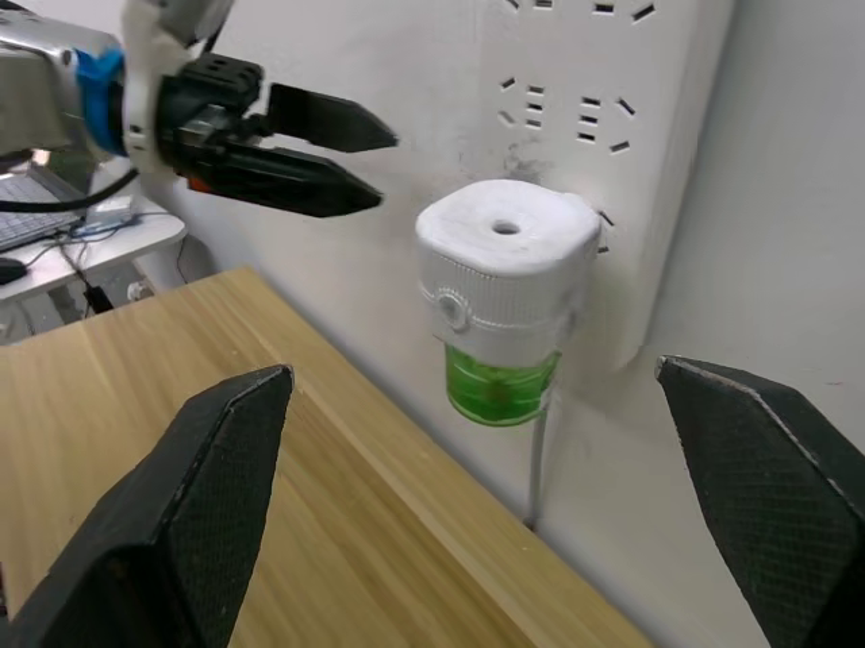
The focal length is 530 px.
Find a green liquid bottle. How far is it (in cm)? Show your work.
Location: (496, 397)
Edges: (448, 384), (546, 390)
Size in pixels = √((546 - 448)² + (390 - 384)²) = 98 px
True size ≈ 4.2 cm
Distance from the camera = focal length × true size / size in pixels = 530 × 4.2 / 98 = 22.7 cm
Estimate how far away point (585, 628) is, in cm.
31.3
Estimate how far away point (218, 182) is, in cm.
24.0
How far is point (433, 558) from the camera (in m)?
0.350
